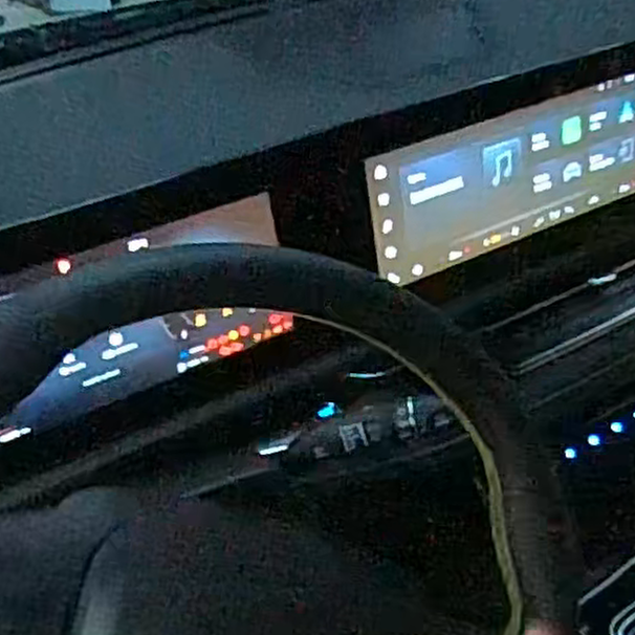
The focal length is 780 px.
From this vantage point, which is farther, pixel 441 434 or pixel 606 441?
pixel 606 441

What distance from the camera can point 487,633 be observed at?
0.433 metres

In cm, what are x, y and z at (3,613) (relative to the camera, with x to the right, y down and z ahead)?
(-12.4, 11.7, 30.3)

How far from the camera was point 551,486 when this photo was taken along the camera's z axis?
65.8cm

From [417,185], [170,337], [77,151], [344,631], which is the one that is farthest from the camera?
[77,151]

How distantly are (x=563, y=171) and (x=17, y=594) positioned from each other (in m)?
0.554

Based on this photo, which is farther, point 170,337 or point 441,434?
point 170,337

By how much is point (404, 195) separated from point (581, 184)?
0.630 feet

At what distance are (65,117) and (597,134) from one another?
56.4 centimetres

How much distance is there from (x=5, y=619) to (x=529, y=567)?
431 mm

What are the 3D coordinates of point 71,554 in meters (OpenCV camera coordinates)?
(-0.102, 0.098, 0.320)

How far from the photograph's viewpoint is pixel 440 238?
0.635 m

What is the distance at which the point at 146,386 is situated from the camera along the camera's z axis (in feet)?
1.795

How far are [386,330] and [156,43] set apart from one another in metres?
0.515

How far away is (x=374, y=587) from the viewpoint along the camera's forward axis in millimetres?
454

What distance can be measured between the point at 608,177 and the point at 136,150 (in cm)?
52.9

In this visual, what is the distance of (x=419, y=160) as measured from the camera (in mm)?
603

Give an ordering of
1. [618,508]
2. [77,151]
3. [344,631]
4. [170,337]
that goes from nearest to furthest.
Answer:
[344,631] → [170,337] → [618,508] → [77,151]

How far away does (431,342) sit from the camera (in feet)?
2.108

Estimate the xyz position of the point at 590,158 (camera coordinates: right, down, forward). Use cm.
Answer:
(23.9, -13.9, 69.5)

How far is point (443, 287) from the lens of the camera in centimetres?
65.6

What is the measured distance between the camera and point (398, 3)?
38.06 inches

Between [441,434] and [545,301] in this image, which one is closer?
[441,434]
